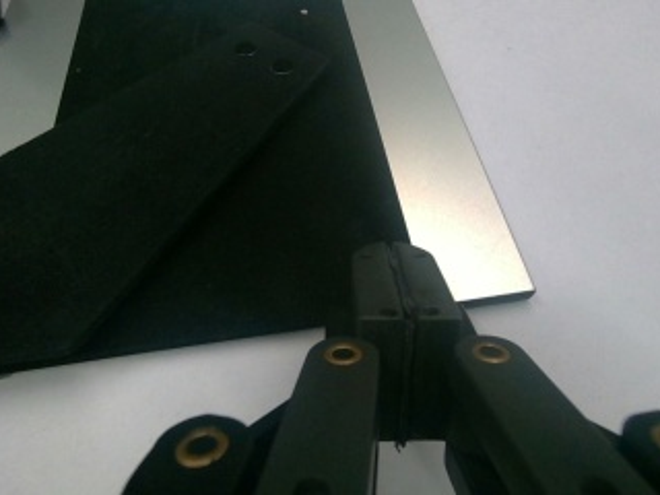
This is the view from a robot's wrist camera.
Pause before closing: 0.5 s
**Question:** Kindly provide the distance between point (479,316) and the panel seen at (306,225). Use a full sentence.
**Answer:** The distance separating point (479,316) and the panel seen at (306,225) is roughly 51 millimetres.

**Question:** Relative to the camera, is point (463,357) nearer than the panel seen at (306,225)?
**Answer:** yes

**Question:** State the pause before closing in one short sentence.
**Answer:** The pause before closing is 0.5 s.

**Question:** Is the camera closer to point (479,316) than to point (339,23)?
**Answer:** yes

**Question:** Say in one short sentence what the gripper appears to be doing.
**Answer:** The gripper seems to be positioned over some flat pieces, perhaps about to handle one of them.

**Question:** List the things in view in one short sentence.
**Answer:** In view are a black gripper with brass-coloured pivots, a dark flat strip with two holes, a larger flat piece with black and silvery areas, and a whitish surface.

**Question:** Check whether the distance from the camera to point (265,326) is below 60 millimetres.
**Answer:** no

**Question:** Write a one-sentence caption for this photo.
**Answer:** A robot gripper with closed jaws reaches toward flat pieces on a pale surface.

